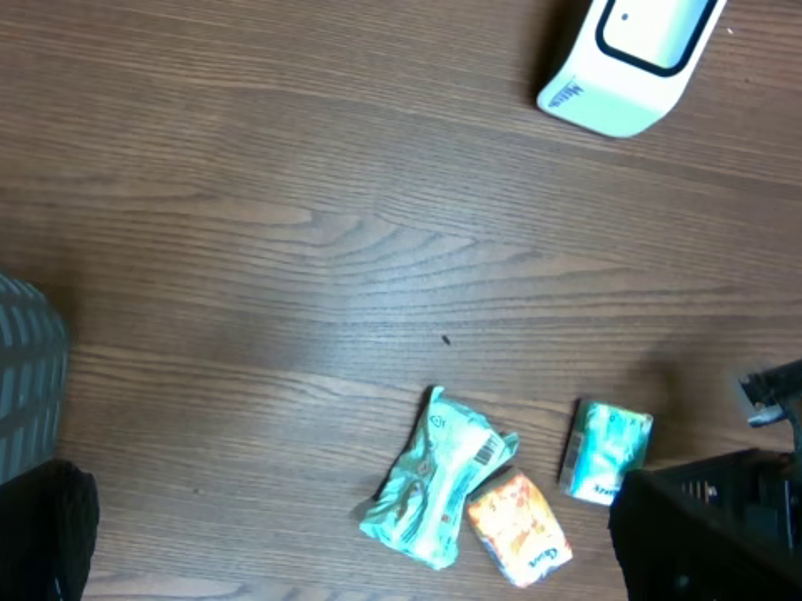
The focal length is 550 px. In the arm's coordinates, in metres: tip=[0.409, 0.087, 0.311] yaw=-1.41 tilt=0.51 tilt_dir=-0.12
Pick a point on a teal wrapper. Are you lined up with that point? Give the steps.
Teal wrapper: pixel (458, 449)
Where the gripper would land: (284, 359)
Error right in the picture ≈ 0.125 m
Error up in the picture ≈ -0.065 m
Picture right, in the arm's axes = (cos(yaw), sin(yaw)) = (cos(-1.41), sin(-1.41)) = (0.160, -0.987)
Picture up, in the arm's axes = (-sin(yaw), cos(yaw)) = (0.987, 0.160)
Move = error right · picture right + error up · picture up = 0.125 · (0.160, -0.987) + (-0.065) · (0.987, 0.160) = (-0.044, -0.134) m
Goal = tip + move = (0.409, 0.087) + (-0.044, -0.134) = (0.365, -0.047) m
Distance to move = √((-0.044)² + (-0.134)²) = 0.141 m
Lined up (within 0.02 m)? 0.141 ≥ 0.02, so no
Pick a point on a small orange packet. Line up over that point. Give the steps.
Small orange packet: pixel (510, 516)
Where the gripper would land: (284, 359)
Error right in the picture ≈ 0.167 m
Error up in the picture ≈ -0.116 m
Picture right, in the arm's axes = (cos(yaw), sin(yaw)) = (cos(-1.41), sin(-1.41)) = (0.160, -0.987)
Picture up, in the arm's axes = (-sin(yaw), cos(yaw)) = (0.987, 0.160)
Move = error right · picture right + error up · picture up = 0.167 · (0.160, -0.987) + (-0.116) · (0.987, 0.160) = (-0.088, -0.183) m
Goal = tip + move = (0.409, 0.087) + (-0.088, -0.183) = (0.321, -0.096) m
Distance to move = √((-0.088)² + (-0.183)²) = 0.203 m
Lined up already (within 0.02 m)? 0.203 ≥ 0.02, so no
